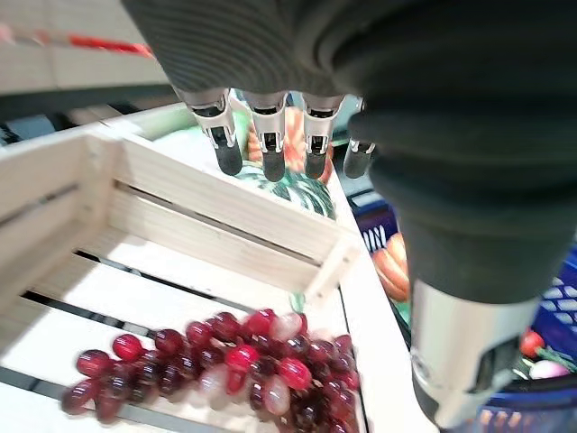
**Guess how far point (376, 73) is from the lens. Report lengths in centimeters. Leave out the unit.**
5.1

**From the camera's viewpoint, is point (255, 46) closer in than point (269, 280)?**
yes

**Given 50 centimetres, is point (132, 337) nearer the camera than that?**
yes

**Point (185, 200) farther than point (342, 412) by, in centimeters? Leave out the unit.**
10.4

